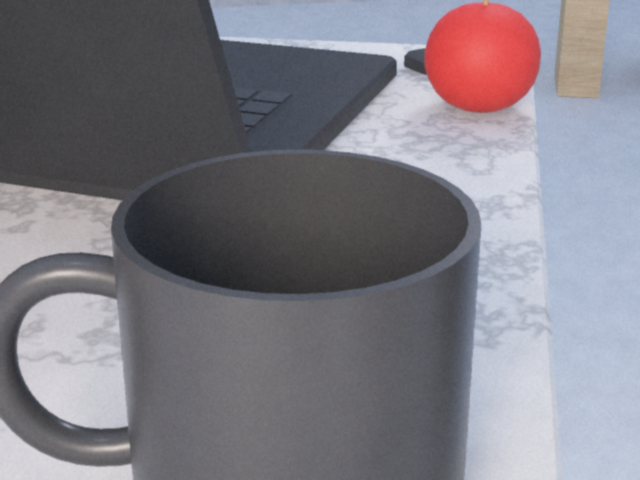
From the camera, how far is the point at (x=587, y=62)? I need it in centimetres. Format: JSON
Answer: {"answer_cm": 295.5}
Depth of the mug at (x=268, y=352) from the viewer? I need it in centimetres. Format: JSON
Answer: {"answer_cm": 23.3}
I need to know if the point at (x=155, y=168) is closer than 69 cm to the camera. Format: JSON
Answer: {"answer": true}
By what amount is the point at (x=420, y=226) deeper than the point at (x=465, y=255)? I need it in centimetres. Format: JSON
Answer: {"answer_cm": 4.8}
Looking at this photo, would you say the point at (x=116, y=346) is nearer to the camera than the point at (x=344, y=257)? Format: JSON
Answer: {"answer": false}
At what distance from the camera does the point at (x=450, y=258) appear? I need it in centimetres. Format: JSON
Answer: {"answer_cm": 24.5}
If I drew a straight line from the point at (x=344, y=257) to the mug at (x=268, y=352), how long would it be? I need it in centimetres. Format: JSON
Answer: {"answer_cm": 8.6}
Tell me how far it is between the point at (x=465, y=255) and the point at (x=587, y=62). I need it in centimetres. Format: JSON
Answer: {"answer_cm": 283.0}
